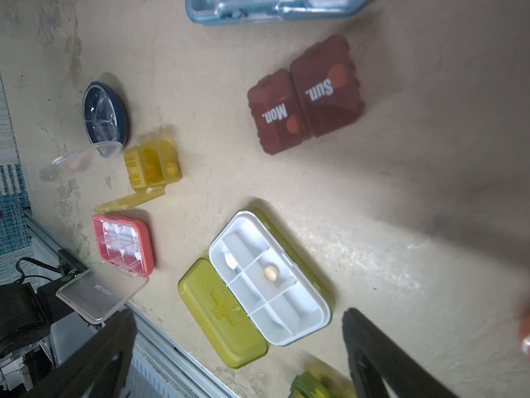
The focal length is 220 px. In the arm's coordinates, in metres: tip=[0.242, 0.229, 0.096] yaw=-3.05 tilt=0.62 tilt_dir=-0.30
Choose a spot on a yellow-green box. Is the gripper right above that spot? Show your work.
Yellow-green box: pixel (255, 279)
Going straight down, the gripper lands at: (304, 246)
Gap right in the image ≈ -0.029 m
Gap up in the image ≈ -0.025 m
Image right, in the arm's axes = (cos(yaw), sin(yaw)) = (cos(-3.05), sin(-3.05)) = (-0.996, -0.091)
Image up, in the arm's axes = (-sin(yaw), cos(yaw)) = (0.091, -0.996)
Move = gap right · image right + gap up · image up = -0.029 · (-0.996, -0.091) + (-0.025) · (0.091, -0.996) = (0.027, 0.028) m
Target = tip + move = (0.242, 0.229) + (0.027, 0.028) = (0.269, 0.257) m
Length of the move = √(0.027² + 0.028²) = 0.039 m
Lined up (within 0.02 m)? 0.039 ≥ 0.02, so no
